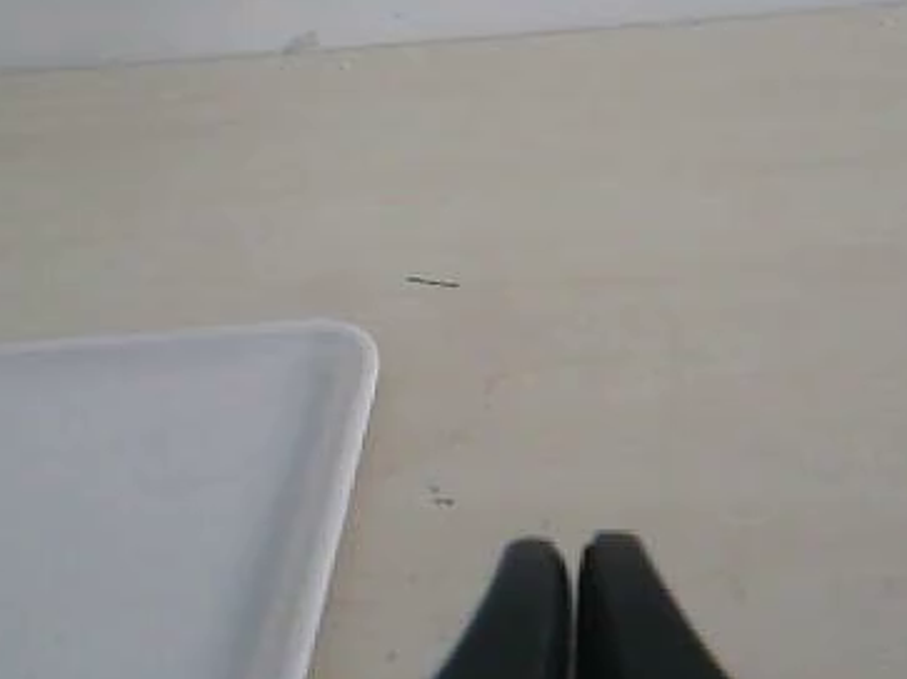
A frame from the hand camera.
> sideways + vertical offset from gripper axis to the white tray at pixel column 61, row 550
It's 6.1 inches to the left and 5.3 inches down in the gripper's frame.
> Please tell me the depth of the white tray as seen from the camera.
The white tray sits about 15.1 inches away.
